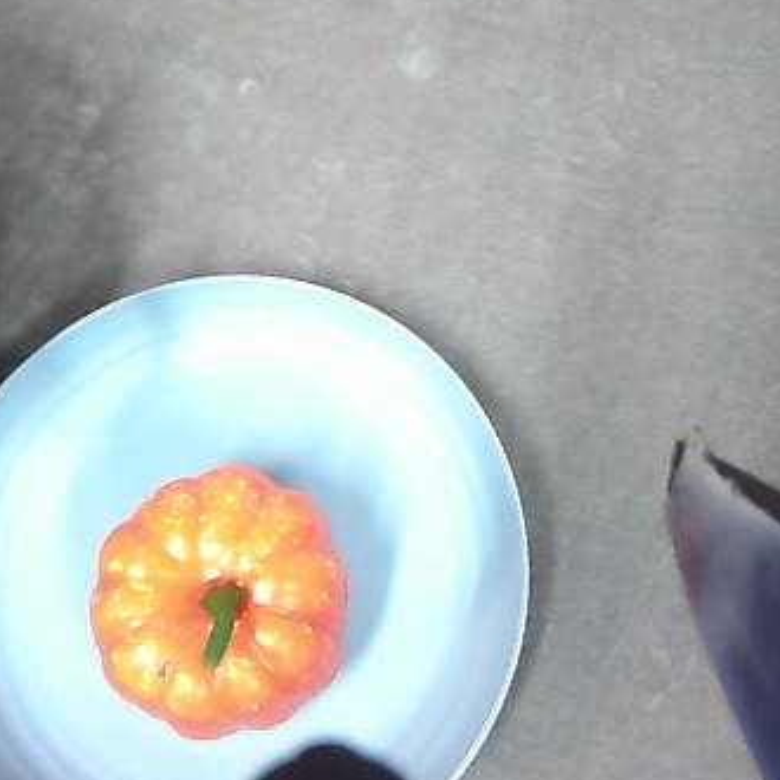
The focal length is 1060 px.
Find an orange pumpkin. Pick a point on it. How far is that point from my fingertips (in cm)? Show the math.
Where the fingertips would meet: pixel (311, 469), depth ≈ 13.4 cm
Orange pumpkin: pixel (223, 580), depth ≈ 30.9 cm
Ahead = object depth − fingertip depth = 30.9 − 13.4 = 17.5 cm
Right of the fingertips ≈ -2.6 cm
Down from the fingertips ≈ 6.6 cm
Distance = √(ahead² + right² + down²) = √(17.5² + (-2.6)² + 6.6²) = 18.9 cm
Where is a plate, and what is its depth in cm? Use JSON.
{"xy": [195, 374], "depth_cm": 39.6}
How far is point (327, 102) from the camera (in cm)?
45.3
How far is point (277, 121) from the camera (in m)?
0.450
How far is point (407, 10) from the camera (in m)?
0.471
